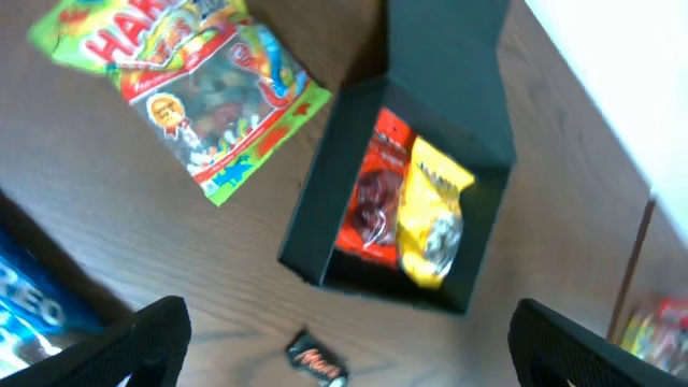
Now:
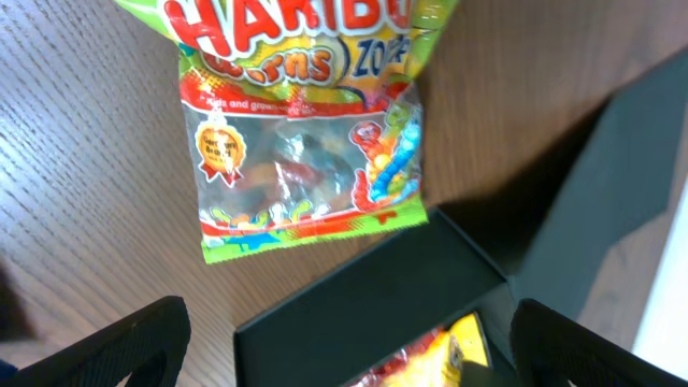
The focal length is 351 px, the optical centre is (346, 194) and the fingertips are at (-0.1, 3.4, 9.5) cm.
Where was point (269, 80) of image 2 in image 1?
[166, 57]
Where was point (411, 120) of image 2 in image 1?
[259, 31]
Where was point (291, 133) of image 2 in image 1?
[202, 84]
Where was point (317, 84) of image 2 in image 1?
[189, 38]
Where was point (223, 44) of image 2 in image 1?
[126, 48]
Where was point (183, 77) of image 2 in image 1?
[120, 86]
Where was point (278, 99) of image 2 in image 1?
[179, 66]
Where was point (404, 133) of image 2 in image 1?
[263, 42]
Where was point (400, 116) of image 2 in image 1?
[250, 31]
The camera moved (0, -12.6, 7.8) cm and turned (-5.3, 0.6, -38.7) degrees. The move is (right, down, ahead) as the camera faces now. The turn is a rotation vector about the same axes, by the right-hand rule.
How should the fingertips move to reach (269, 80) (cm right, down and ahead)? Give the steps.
Same point in image 1: (166, 57)
Lens distortion: small
With the camera's turn undone = (166, 57) rotated by (5.3, -0.6, 38.7) degrees = (295, -71)
Disparity in y = -71 − 80 = -151 px
Pixels from centre = -71 − 194 = -265 px
Depth = (focal length × move down − pixels from centre × move ahead) / disparity = (351 × (-12.6) − (-265) × 7.8) / (-151) = (-4422.6 − (-2067)) / (-151) = -2355.6 / (-151) = 15.6 cm
Right of the camera = (x − centre x) × depth / focal length = (269 − 346) × 15.6 / 351 = -3.4 cm
Down from the camera = (y − centre y) × depth / focal length = (80 − 194) × 15.6 / 351 = -5.1 cm
Offset = (right, down, depth) − fingertips = (-3.4, -5.1, 15.6) − (-0.1, 3.4, 9.5) = (-3.3, -8.5, 6.1) cm
Between the fingers? no
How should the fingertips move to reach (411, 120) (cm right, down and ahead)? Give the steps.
Same point in image 1: (259, 31)
Lens distortion: small
With the camera's turn undone = (259, 31) rotated by (5.3, -0.6, 38.7) degrees = (389, -30)
Disparity in y = -30 − 120 = -150 px
Pixels from centre = -30 − 194 = -224 px
Depth = (focal length × move down − pixels from centre × move ahead) / disparity = (351 × (-12.6) − (-224) × 7.8) / (-150) = (-4422.6 − (-1747.2)) / (-150) = -2675.4 / (-150) = 17.8 cm
Right of the camera = (x − centre x) × depth / focal length = (411 − 346) × 17.8 / 351 = 3.3 cm
Down from the camera = (y − centre y) × depth / focal length = (120 − 194) × 17.8 / 351 = -3.8 cm
Offset = (right, down, depth) − fingertips = (3.3, -3.8, 17.8) − (-0.1, 3.4, 9.5) = (3.4, -7.2, 8.3) cm
Between the fingers? no
